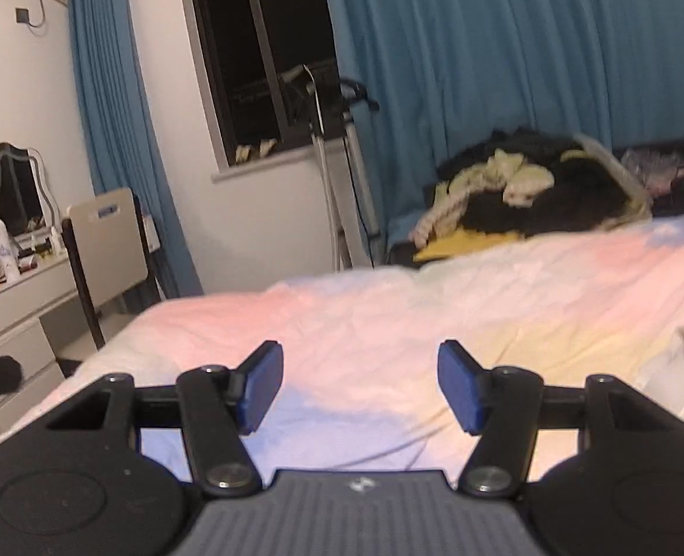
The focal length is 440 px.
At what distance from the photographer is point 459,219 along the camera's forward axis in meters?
1.420

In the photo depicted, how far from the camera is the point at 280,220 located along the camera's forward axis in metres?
1.967

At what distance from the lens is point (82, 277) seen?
1.219m

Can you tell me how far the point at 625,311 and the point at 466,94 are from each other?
1.321 metres

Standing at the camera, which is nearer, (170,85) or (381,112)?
(381,112)

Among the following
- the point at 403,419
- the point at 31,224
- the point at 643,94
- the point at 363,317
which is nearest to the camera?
the point at 403,419

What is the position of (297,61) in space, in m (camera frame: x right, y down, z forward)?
(-0.208, -0.963, 1.786)

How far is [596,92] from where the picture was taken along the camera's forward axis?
1385mm

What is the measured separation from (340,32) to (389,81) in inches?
10.72

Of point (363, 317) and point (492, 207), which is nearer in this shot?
point (363, 317)

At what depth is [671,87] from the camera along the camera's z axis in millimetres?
1293

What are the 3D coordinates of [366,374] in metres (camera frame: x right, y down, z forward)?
(0.030, 0.120, 0.536)

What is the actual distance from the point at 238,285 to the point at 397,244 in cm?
95.4

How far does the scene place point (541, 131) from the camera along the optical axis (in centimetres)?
152.9

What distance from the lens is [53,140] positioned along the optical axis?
1.712m

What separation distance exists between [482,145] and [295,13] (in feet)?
3.343

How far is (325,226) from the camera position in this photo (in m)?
1.916

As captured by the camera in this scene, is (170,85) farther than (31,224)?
Yes

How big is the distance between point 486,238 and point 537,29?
0.899m

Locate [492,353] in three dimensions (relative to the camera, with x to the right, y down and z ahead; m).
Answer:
(0.183, 0.095, 0.509)

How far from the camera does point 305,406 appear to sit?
1.619 ft

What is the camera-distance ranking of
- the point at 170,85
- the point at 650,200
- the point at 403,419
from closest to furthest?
the point at 403,419
the point at 650,200
the point at 170,85

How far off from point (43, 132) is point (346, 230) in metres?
1.527
